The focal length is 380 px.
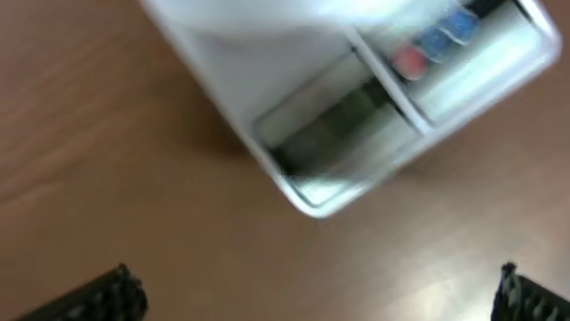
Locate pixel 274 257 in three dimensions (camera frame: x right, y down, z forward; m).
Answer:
(-0.005, 0.055, 0.218)

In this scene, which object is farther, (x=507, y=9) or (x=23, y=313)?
(x=23, y=313)

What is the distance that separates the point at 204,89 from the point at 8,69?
139 millimetres

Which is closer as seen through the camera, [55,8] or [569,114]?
[569,114]

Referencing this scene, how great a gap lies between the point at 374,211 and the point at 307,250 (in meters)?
0.04

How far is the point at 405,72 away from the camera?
18.0 cm

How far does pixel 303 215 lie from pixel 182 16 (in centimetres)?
12.1

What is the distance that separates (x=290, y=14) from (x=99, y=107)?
0.14 m

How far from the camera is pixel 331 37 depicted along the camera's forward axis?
7.29 inches

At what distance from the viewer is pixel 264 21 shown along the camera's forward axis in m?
0.18

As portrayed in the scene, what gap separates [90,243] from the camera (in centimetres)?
25.0

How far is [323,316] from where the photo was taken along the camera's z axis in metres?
0.21

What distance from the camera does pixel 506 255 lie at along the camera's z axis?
0.608 feet

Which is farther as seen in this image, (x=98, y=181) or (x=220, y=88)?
(x=98, y=181)

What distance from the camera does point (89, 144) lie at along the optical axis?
249 mm

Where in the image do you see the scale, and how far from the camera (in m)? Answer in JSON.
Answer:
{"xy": [413, 79], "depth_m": 0.180}

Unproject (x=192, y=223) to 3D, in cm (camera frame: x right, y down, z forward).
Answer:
(-5.4, 3.7, 23.1)

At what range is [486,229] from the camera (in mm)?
188
